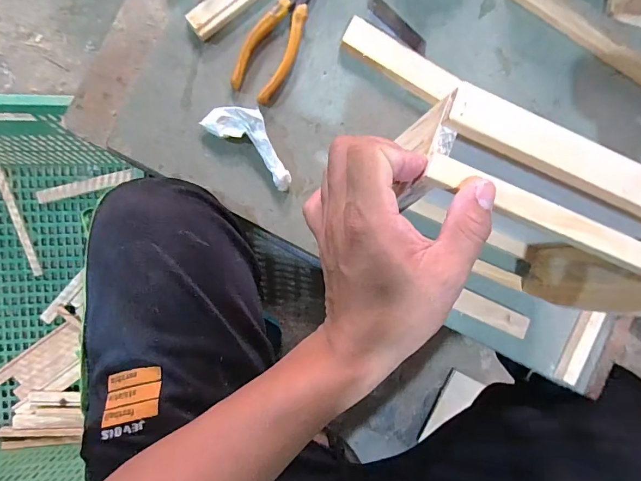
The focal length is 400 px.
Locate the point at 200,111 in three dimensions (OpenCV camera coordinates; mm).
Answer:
(-123, -129, 416)

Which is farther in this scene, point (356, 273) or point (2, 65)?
point (2, 65)

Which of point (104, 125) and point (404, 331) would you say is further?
point (104, 125)

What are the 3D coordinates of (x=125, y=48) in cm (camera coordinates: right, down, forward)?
(-19.7, -19.1, 41.4)

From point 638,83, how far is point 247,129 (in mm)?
468

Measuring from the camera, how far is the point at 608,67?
1.639 feet

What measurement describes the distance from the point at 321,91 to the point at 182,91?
14.3 centimetres

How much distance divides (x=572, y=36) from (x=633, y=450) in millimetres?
473

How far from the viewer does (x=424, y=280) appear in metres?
0.22

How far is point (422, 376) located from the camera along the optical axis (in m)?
0.95

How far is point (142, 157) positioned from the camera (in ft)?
1.33

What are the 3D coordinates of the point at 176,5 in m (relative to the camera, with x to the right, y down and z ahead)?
(-0.147, -0.235, 0.423)

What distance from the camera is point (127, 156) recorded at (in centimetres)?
40.0

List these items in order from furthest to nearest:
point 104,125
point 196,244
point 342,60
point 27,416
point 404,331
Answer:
point 27,416 → point 342,60 → point 104,125 → point 196,244 → point 404,331

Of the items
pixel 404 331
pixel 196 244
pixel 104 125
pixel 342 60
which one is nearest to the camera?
pixel 404 331

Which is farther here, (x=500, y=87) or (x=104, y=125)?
(x=500, y=87)

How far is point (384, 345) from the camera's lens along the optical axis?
22.7 centimetres

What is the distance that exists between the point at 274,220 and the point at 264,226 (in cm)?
1.2

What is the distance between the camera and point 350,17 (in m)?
0.45

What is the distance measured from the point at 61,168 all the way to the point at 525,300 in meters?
0.86

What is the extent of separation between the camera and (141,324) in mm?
323

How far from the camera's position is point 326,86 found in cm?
44.4

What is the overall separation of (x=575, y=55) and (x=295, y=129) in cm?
33.3
